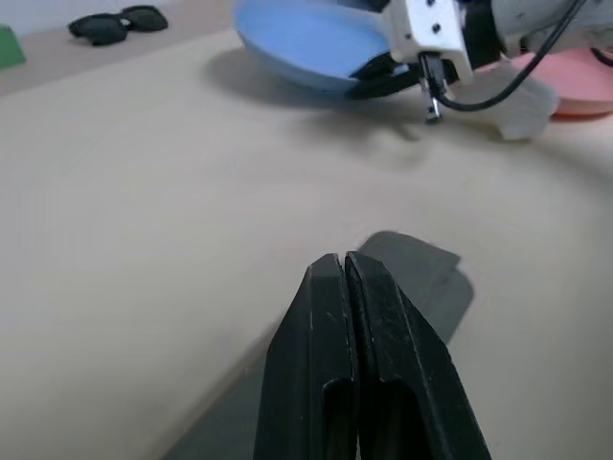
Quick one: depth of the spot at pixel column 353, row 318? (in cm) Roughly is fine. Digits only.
7
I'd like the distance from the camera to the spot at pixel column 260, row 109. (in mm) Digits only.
348
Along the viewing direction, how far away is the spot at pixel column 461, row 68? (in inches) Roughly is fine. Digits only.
11
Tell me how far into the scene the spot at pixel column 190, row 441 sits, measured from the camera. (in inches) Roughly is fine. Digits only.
6
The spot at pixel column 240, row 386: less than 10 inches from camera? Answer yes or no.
Yes.
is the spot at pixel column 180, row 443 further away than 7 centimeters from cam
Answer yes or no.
Yes.
